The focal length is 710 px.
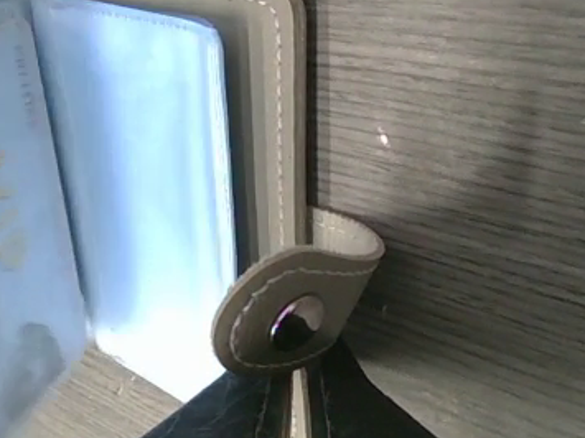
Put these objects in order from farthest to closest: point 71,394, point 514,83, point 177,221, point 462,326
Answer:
point 71,394 > point 177,221 > point 462,326 > point 514,83

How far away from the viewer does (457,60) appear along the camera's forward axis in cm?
10.9

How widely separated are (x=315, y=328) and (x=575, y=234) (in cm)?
4.3

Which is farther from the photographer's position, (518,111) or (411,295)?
(411,295)

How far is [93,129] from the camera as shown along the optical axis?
0.159 meters

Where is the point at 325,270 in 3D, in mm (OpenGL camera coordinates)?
(5, -8, -113)

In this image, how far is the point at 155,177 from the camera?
6.07 inches

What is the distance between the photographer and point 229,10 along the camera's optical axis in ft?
0.425

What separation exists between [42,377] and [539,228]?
12.6 cm

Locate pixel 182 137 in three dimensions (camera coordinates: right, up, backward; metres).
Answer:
(-0.022, 0.016, -0.145)

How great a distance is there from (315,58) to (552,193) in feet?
0.152

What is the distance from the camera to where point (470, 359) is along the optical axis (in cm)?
12.9

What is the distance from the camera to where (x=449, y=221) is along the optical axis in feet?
0.396

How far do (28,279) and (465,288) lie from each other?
0.100 m

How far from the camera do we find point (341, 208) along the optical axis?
134mm

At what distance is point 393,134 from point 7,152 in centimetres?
8.2

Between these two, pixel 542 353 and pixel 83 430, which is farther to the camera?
pixel 83 430

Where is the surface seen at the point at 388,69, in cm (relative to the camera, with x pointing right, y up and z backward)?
(1.6, 2.4, -11.7)

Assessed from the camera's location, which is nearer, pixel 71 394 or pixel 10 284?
pixel 10 284

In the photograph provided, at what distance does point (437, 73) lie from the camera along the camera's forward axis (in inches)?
4.40

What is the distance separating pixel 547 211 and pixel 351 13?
1.75 inches

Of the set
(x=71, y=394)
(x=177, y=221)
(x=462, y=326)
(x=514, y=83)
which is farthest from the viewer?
(x=71, y=394)

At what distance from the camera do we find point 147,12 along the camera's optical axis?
0.139m
